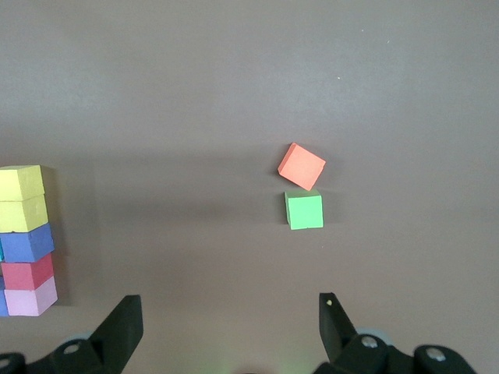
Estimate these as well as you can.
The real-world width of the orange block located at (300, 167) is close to 0.067 m.
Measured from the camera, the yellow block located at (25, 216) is 0.560 m away.
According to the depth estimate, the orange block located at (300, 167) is 0.518 m from the camera.
